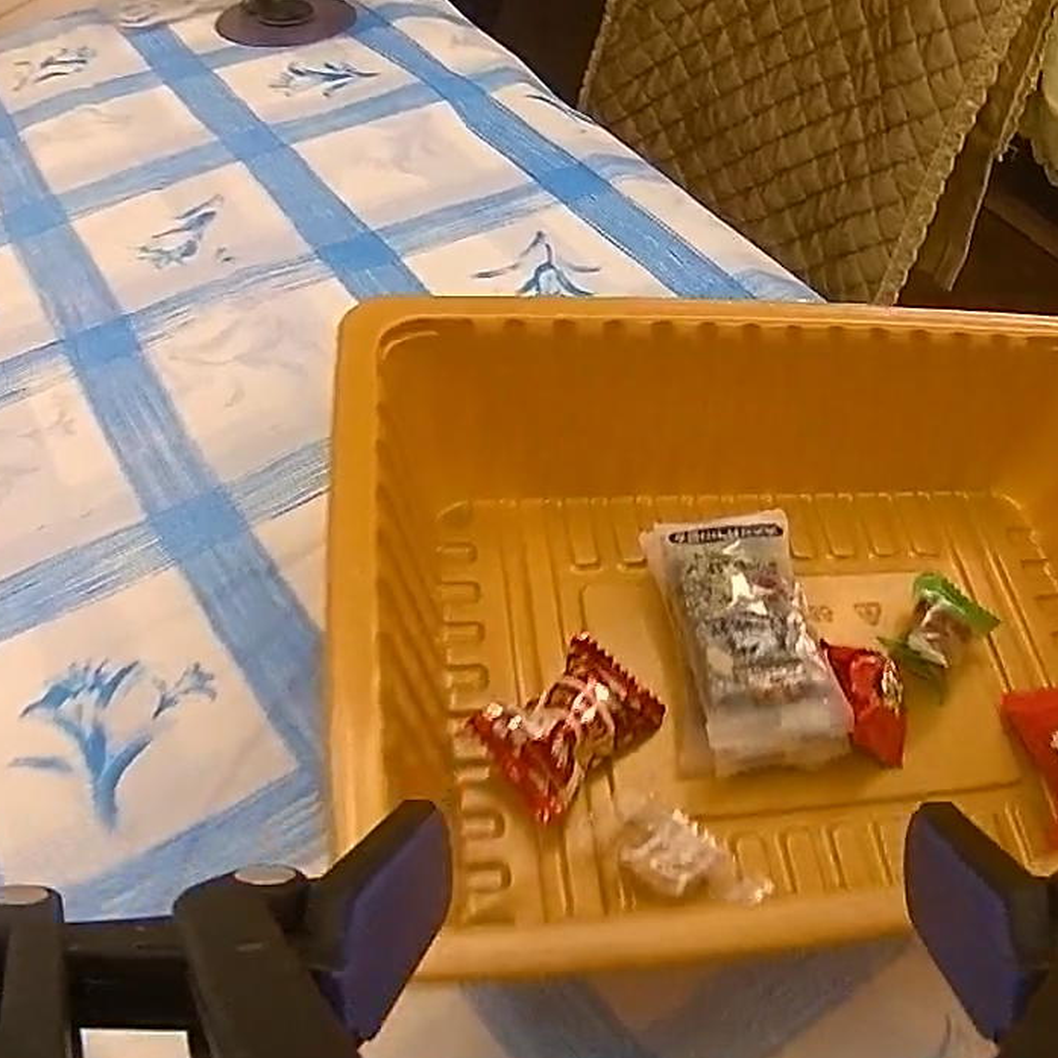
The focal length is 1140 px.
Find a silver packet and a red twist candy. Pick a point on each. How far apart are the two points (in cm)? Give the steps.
Silver packet: pixel (749, 644), depth: about 32.6 cm
Red twist candy: pixel (566, 727), depth: about 30.3 cm
Difference across the image: about 5.5 cm
Depth difference = 32.6 - 30.3 = 2.3 cm
Straight-line distance = sqrt(difference across the image^2 + depth difference^2) = sqrt(5.5^2 + 2.3^2) = 6.0 cm
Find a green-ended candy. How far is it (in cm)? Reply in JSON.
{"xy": [938, 636], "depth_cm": 35.5}
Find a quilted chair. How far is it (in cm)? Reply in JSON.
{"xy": [832, 14], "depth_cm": 86.6}
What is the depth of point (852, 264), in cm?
95.6
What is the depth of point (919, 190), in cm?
87.8
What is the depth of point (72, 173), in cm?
47.6
